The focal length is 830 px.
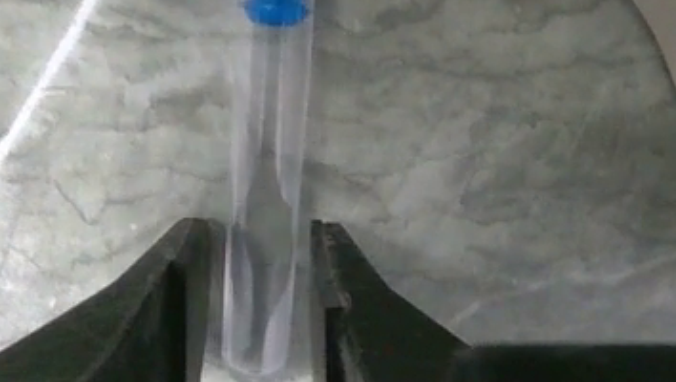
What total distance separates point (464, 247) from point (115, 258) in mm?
67

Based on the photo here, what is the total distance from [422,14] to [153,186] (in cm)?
5.8

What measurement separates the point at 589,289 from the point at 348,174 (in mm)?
57

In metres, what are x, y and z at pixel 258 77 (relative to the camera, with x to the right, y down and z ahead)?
(-0.014, -0.020, 0.146)

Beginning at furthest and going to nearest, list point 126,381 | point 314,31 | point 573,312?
1. point 573,312
2. point 314,31
3. point 126,381

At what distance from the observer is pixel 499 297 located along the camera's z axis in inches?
6.69

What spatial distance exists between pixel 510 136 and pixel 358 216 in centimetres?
3.3

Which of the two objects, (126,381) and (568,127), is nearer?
(126,381)

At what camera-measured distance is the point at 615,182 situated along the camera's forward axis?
167 millimetres

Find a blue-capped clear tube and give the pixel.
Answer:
[275,94]

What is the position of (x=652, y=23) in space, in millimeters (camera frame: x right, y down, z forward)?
(56, -30, 149)

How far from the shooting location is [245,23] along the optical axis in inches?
5.62

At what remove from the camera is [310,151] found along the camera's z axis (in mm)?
152

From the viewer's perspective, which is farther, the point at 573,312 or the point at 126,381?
the point at 573,312

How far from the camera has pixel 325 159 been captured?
153mm

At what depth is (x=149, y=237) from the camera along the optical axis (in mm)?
151

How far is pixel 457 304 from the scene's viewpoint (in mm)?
169

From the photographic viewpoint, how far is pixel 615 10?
15.7 cm
